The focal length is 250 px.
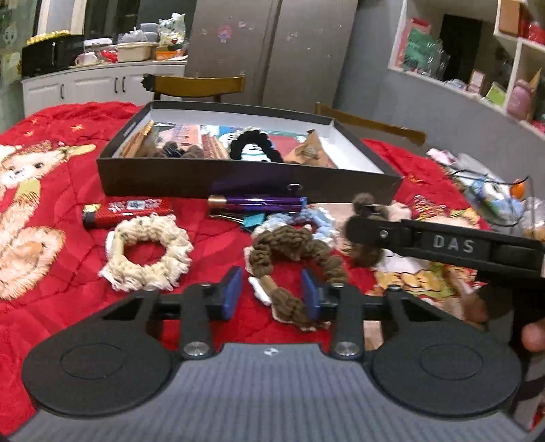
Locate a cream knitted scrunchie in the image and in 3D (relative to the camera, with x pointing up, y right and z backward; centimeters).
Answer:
[148, 253], at (-2.9, -9.1, -16.8)

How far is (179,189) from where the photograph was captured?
0.224 meters

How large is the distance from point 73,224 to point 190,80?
1011mm

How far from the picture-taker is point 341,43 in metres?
1.287

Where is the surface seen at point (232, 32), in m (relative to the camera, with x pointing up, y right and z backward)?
(0.978, -0.220, -1.108)

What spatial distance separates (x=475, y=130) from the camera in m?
0.722

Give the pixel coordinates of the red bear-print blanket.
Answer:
[51,265]

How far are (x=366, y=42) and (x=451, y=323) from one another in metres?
1.691

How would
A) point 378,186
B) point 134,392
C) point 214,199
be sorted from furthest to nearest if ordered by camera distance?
point 378,186 → point 214,199 → point 134,392

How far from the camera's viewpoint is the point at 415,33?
887 millimetres

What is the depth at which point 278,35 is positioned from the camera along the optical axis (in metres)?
1.177

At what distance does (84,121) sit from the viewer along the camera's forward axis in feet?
1.191

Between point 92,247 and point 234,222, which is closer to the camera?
point 92,247

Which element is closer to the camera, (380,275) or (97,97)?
(380,275)

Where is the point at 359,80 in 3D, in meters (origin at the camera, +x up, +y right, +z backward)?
(0.828, 0.536, -1.361)

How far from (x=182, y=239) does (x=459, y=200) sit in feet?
1.416

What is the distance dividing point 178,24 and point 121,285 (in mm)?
2017

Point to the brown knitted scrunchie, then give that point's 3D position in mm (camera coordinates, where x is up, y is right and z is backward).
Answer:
(292, 258), at (-30, 13, -173)

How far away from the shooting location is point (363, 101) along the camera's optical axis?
1.362 metres

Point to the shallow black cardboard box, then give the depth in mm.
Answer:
(248, 177), 231 mm

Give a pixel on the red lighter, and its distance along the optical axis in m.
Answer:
(127, 211), 0.187 m

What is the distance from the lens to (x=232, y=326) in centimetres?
14.3
